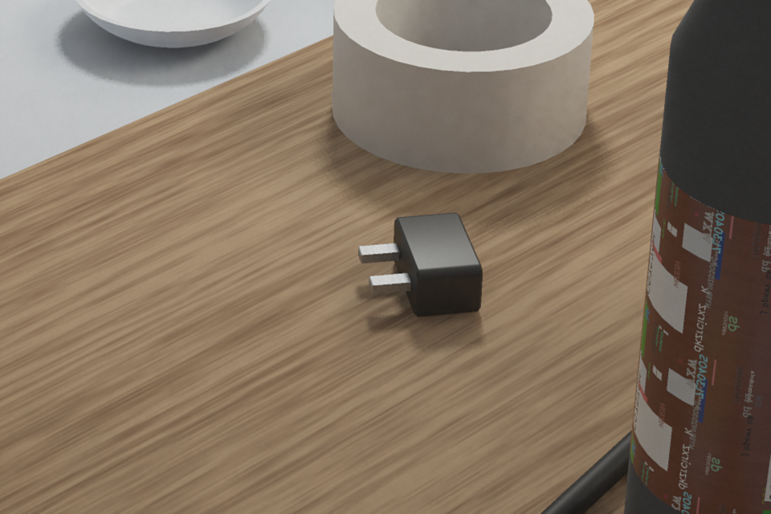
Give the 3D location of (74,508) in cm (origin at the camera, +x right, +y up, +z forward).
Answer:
(-10.5, -8.5, 80.5)

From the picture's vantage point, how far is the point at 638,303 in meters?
0.921

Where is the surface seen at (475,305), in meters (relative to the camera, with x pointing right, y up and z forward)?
(0.034, -0.018, 0.909)

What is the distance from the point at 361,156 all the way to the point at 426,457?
213 mm

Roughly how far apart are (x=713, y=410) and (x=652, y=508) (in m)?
0.051

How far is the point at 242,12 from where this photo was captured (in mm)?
1115

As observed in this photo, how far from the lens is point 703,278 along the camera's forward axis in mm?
702

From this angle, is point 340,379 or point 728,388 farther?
point 340,379

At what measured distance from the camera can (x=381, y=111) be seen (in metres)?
1.002

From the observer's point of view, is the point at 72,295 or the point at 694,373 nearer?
the point at 694,373

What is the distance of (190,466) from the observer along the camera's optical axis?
0.827 metres

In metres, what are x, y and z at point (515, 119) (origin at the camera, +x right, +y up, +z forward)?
(0.054, 0.057, 0.994)

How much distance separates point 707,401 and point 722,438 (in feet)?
0.043

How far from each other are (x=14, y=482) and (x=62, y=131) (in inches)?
9.79

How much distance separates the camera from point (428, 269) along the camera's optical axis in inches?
35.41

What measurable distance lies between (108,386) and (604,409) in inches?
7.05

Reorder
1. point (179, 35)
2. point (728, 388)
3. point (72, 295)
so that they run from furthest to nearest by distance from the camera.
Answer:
point (179, 35), point (72, 295), point (728, 388)

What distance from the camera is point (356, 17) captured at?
1018 mm

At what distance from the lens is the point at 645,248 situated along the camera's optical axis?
37.64 inches

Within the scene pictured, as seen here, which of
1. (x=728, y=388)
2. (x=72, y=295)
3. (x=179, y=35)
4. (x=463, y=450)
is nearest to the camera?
(x=728, y=388)

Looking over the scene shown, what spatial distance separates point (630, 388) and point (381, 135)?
0.190 m

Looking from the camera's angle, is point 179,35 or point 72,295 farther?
point 179,35

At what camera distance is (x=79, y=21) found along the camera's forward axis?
111.7 cm
